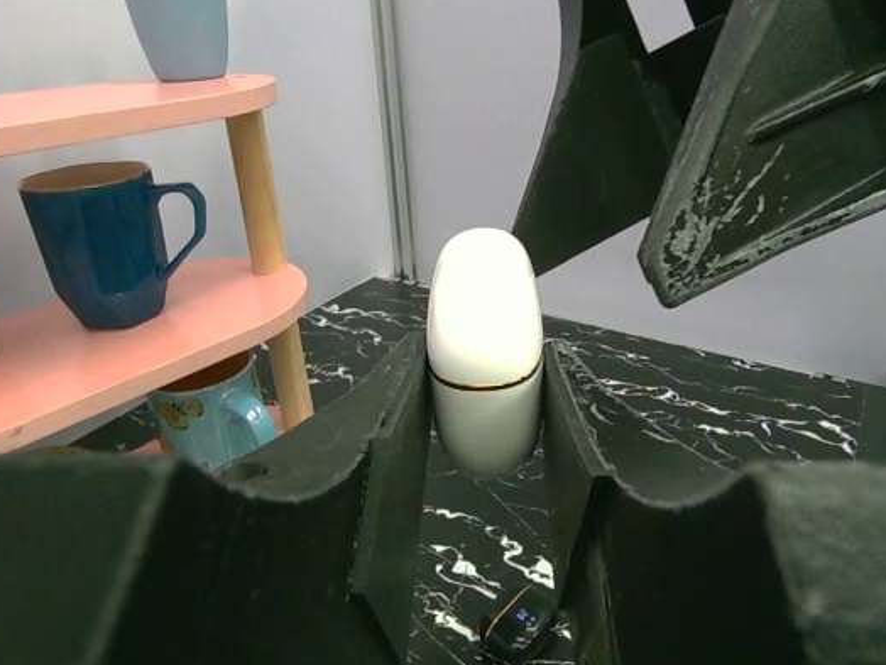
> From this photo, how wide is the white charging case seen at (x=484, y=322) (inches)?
Around 0.8 in
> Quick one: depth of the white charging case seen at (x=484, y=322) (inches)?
Around 4.8 in
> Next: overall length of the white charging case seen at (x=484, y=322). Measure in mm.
Around 51 mm
